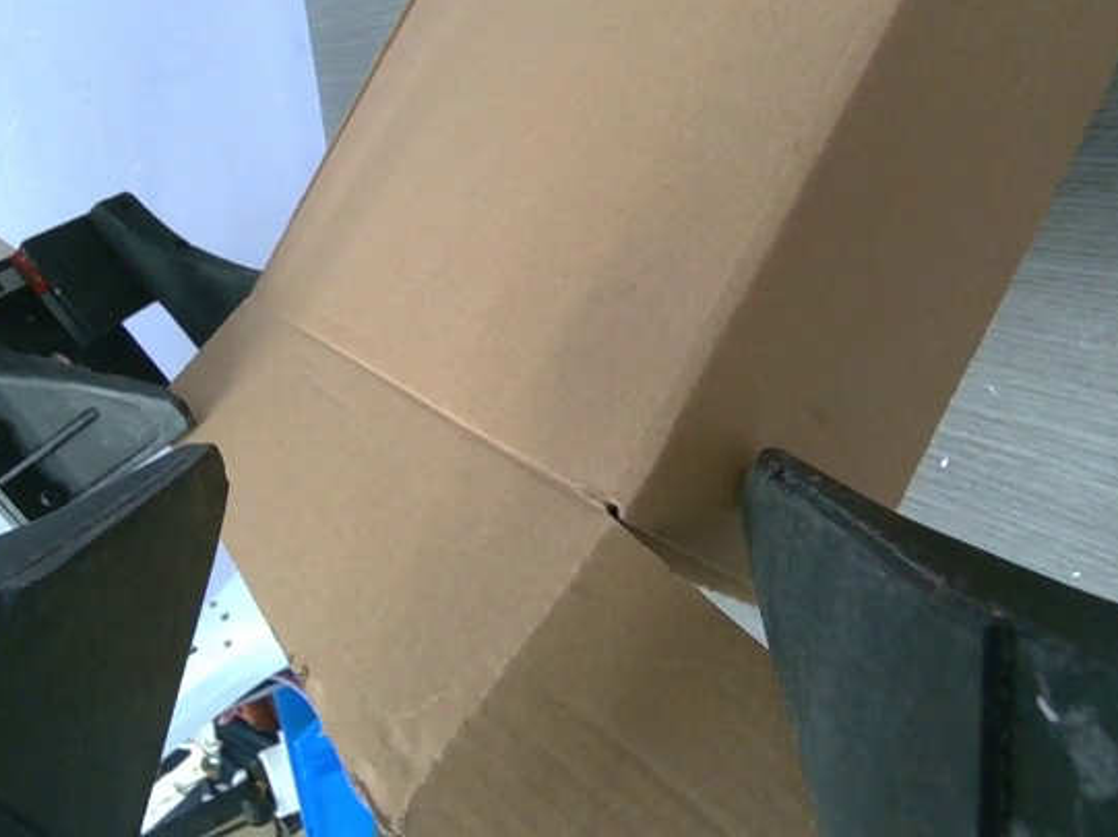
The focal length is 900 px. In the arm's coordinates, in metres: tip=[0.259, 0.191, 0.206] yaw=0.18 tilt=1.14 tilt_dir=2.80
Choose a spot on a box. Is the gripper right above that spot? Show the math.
Box: at (670, 211)
Where the gripper would land: (561, 437)
Offset right in the image ≈ -0.011 m, after correcting for the viewing angle (in raw pixels, the point is right of the landing spot)
Offset up in the image ≈ 0.035 m
Image right, in the arm's axes = (cos(yaw), sin(yaw)) = (cos(0.18), sin(0.18)) = (0.984, 0.179)
Image up, in the arm's axes = (-sin(yaw), cos(yaw)) = (-0.179, 0.984)
Move = offset right × image right + offset up × image up = -0.011 × (0.984, 0.179) + 0.035 × (-0.179, 0.984) = (-0.017, 0.032) m
Goal = tip + move = (0.259, 0.191) + (-0.017, 0.032) = (0.242, 0.223) m
Distance to move = √((-0.017)² + 0.032²) = 0.036 m
Lined up (within 0.02 m)? 0.036 ≥ 0.02, so no
